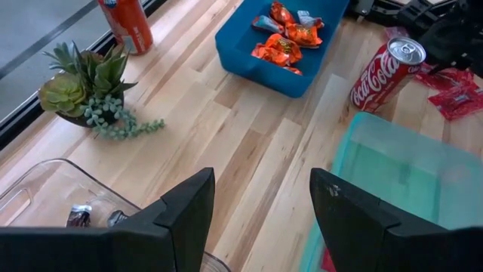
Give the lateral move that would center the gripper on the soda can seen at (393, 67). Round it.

Probably 21 cm to the right.

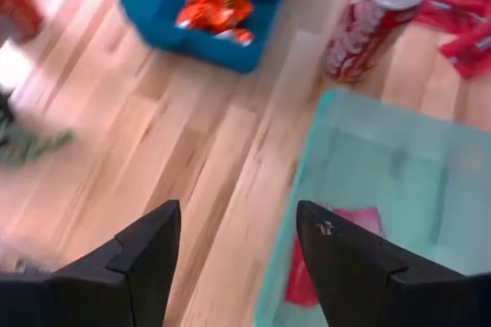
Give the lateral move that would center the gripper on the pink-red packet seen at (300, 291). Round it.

Probably 8 cm to the right.

